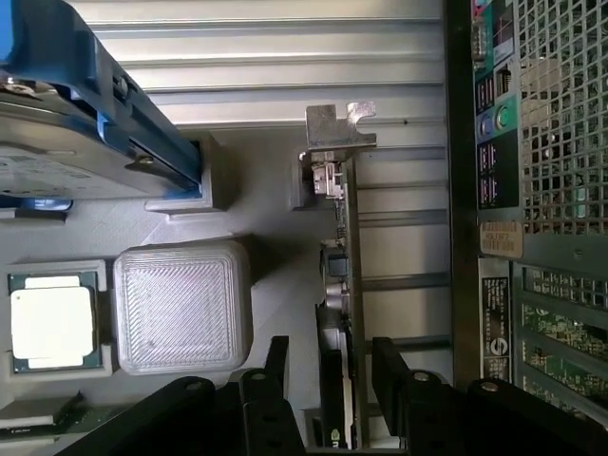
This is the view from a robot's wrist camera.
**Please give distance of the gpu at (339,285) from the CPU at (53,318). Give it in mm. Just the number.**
157

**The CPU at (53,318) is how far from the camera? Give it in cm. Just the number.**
19.8

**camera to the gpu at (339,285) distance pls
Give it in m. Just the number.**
0.152

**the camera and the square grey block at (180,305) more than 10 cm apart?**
No

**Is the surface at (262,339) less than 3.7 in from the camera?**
No

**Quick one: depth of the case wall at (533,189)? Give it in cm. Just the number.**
16.7

